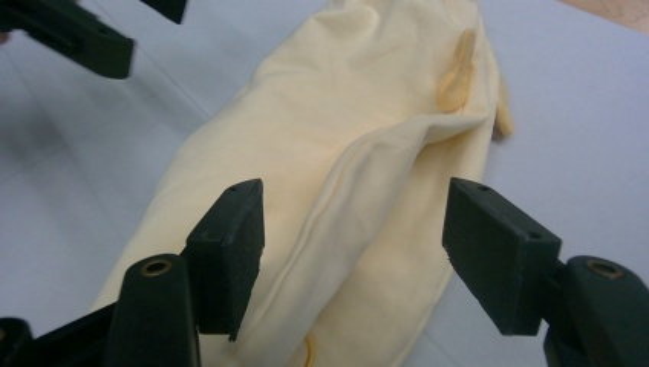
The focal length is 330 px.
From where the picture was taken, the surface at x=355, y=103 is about 21.6 cm away.
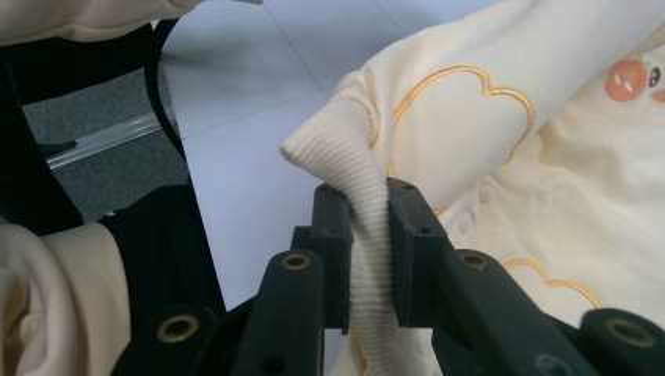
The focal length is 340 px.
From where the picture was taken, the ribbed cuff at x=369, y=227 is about 9.3 cm away.
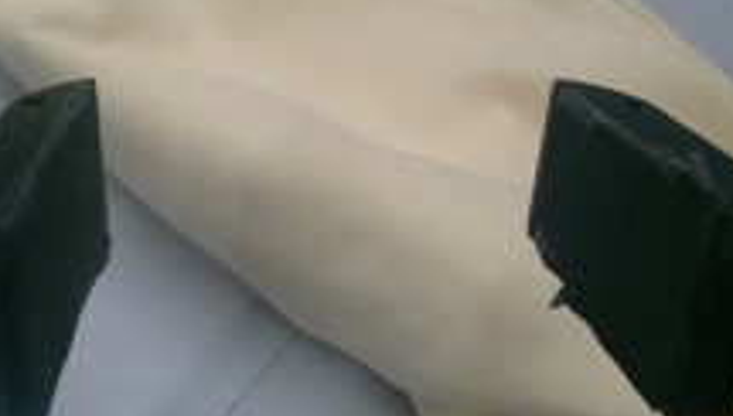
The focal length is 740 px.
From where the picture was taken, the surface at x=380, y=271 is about 15.9 cm away.
